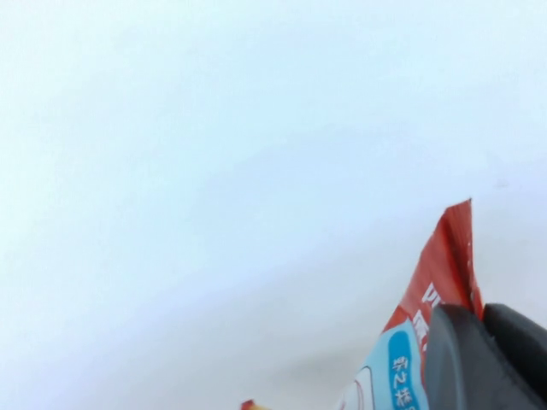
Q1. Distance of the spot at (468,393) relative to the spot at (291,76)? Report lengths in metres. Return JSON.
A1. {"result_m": 0.279}

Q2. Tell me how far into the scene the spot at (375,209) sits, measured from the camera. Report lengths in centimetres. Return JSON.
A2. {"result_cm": 33.4}

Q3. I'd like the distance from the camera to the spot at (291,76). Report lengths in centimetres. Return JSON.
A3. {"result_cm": 33.1}

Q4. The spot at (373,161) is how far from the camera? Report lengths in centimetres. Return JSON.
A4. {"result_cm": 33.3}

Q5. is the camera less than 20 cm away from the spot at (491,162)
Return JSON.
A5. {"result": false}

